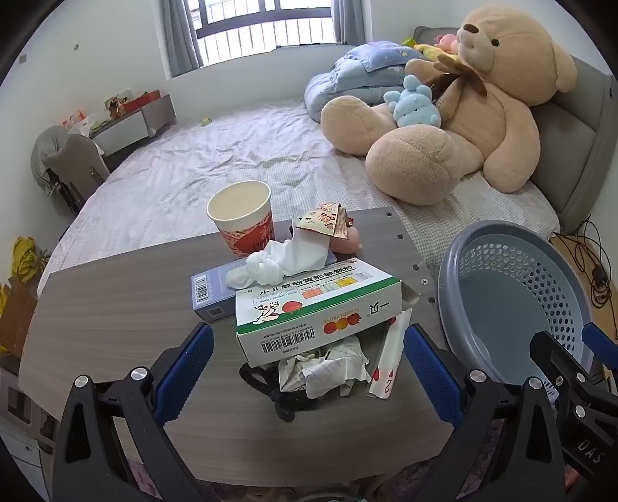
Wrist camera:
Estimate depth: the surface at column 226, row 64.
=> roughly 1128 mm
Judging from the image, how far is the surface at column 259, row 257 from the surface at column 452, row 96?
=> roughly 830 mm
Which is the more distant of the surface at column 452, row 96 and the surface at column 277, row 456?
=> the surface at column 452, row 96
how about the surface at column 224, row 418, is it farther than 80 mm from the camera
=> yes
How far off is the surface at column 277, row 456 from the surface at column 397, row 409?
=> roughly 107 mm
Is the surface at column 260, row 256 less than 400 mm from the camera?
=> yes
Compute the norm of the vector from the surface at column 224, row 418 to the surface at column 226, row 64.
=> roughly 1815 mm
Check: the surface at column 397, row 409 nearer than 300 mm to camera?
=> yes
